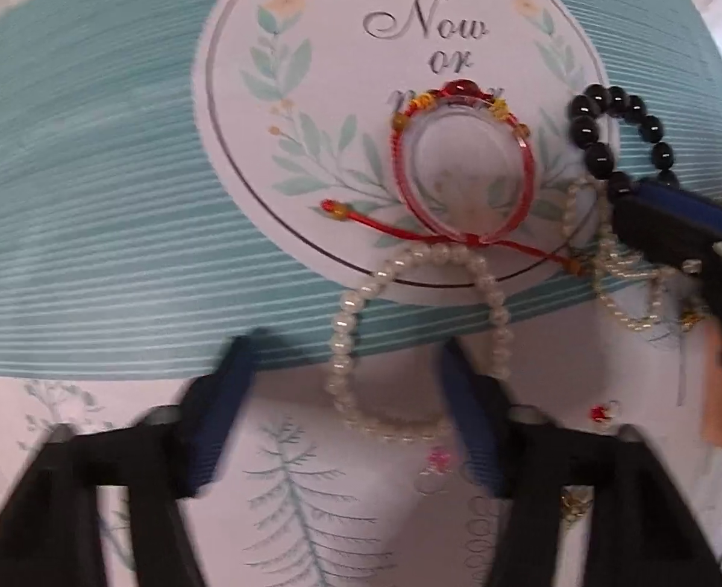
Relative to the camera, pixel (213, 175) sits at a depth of 10.7 centimeters.
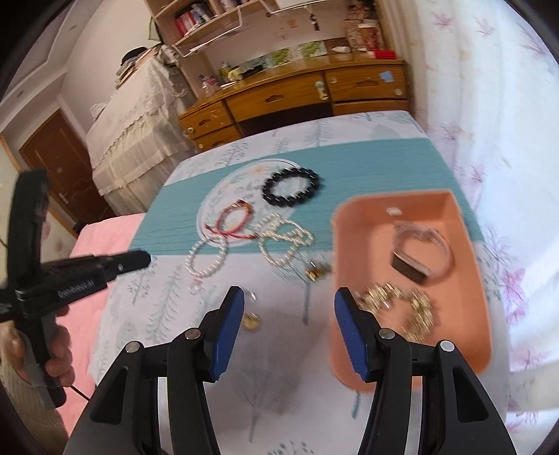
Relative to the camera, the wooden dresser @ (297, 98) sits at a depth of 85.6 centimeters.
